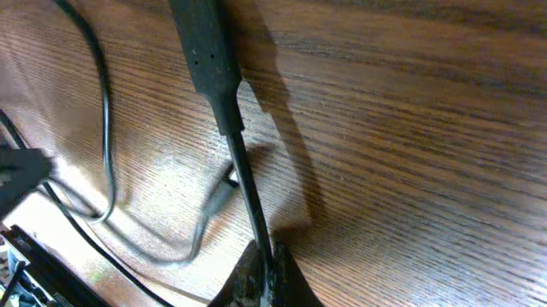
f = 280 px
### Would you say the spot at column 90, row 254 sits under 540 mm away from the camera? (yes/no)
Yes.

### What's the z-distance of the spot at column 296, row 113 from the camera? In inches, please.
3 in.

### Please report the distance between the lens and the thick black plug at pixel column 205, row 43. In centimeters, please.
6 cm.

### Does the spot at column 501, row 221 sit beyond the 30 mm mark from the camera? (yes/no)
Yes.

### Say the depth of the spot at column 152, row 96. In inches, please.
4 in.

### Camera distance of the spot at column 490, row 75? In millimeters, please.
46 mm.

